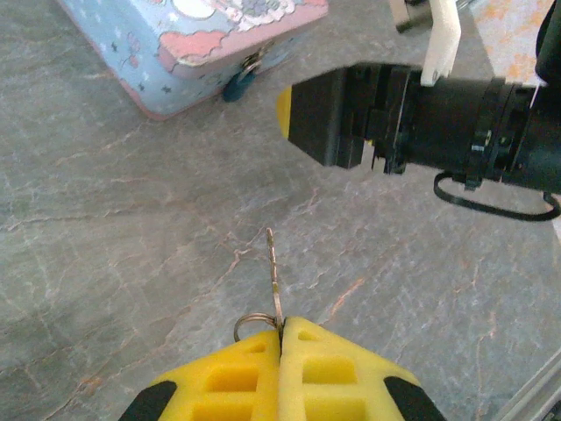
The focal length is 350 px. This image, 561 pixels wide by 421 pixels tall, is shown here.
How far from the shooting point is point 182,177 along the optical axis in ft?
0.86

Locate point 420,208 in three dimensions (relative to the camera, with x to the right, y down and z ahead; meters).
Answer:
(0.175, -0.004, 0.418)

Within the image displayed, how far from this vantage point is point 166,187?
0.829 feet

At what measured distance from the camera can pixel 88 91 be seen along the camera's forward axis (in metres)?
0.24

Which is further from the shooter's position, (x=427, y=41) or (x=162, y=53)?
(x=427, y=41)

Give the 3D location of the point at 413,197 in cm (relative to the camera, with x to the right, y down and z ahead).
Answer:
(16.6, -1.6, 41.7)

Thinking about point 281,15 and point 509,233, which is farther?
point 509,233

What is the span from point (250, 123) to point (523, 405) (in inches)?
18.72

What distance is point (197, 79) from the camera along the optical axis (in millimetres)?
230

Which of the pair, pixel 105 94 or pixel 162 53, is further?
pixel 105 94

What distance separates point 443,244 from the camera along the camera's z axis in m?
0.42

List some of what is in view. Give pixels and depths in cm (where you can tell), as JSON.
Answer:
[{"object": "tin", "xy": [175, 45], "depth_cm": 20.1}, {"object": "thin silvery key", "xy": [274, 267]}, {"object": "padlock", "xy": [238, 84], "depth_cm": 28.6}]

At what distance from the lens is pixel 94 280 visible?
0.694 feet

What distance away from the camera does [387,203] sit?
0.39m

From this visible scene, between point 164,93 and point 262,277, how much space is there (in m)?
0.15

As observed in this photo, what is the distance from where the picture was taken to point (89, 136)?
0.23 meters

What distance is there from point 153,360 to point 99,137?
0.502 ft
